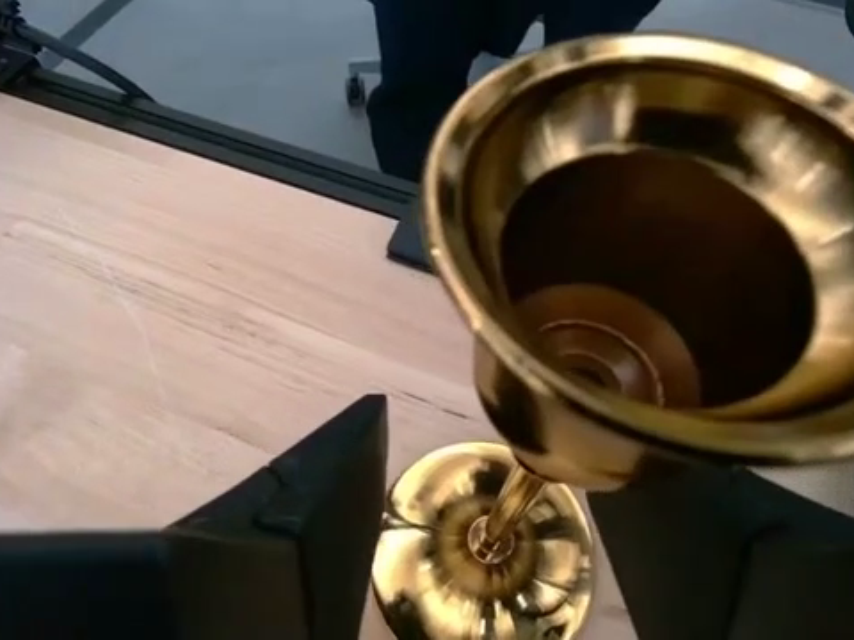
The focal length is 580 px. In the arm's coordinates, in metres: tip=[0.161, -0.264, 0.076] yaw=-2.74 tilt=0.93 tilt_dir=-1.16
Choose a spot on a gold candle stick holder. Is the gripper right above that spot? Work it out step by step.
Gold candle stick holder: pixel (696, 233)
Going straight down, the gripper lands at: (474, 530)
Gap right in the picture ~ 0.026 m
Gap up in the picture ~ 0.007 m
Picture right, in the arm's axes = (cos(yaw), sin(yaw)) = (cos(-2.74), sin(-2.74)) = (-0.920, -0.391)
Picture up, in the arm's axes = (-sin(yaw), cos(yaw)) = (0.391, -0.920)
Move = gap right * picture right + gap up * picture up = 0.026 * (-0.920, -0.391) + 0.007 * (0.391, -0.920) = (-0.021, -0.017) m
Goal = tip + move = (0.161, -0.264) + (-0.021, -0.017) = (0.140, -0.281) m
Length of the move = sqrt((-0.021)**2 + (-0.017)**2) = 0.027 m
Lined up (within 0.02 m)? 0.027 >= 0.02, so no
